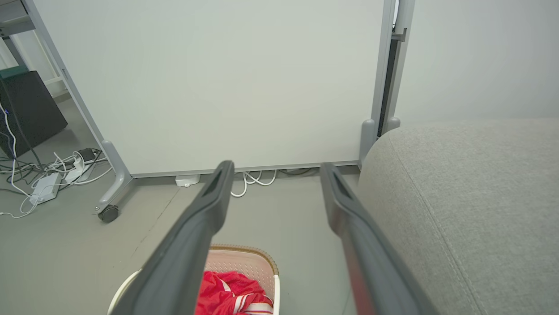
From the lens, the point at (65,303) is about 55 cm away.
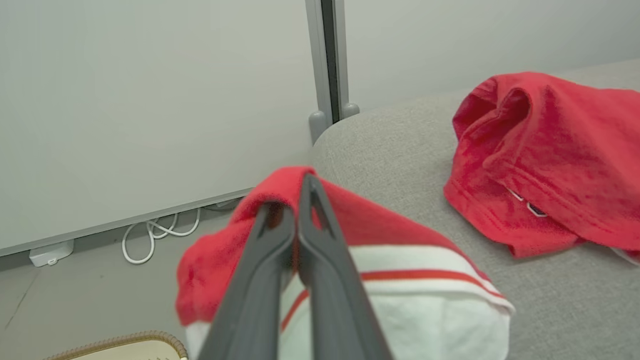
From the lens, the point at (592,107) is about 26 cm away.
